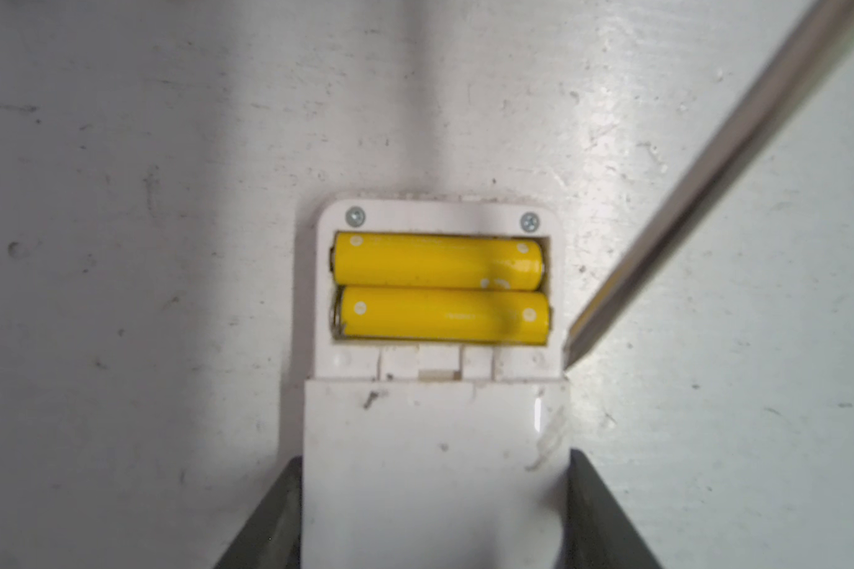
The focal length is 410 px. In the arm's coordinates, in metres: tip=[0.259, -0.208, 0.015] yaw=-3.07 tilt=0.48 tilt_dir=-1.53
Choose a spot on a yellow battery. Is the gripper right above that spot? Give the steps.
Yellow battery: pixel (505, 318)
Going straight down, the gripper lands at: (417, 482)
Offset right in the image ~ 0.017 m
Offset up in the image ~ 0.036 m
Image right, in the arm's axes = (cos(yaw), sin(yaw)) = (cos(-3.07), sin(-3.07)) = (-0.997, -0.072)
Image up, in the arm's axes = (-sin(yaw), cos(yaw)) = (0.072, -0.997)
Move = offset right * image right + offset up * image up = 0.017 * (-0.997, -0.072) + 0.036 * (0.072, -0.997) = (-0.014, -0.037) m
Target = tip + move = (0.259, -0.208) + (-0.014, -0.037) = (0.245, -0.245) m
Distance to move = sqrt((-0.014)**2 + (-0.037)**2) = 0.040 m
Lined up (within 0.02 m)? 0.040 >= 0.02, so no
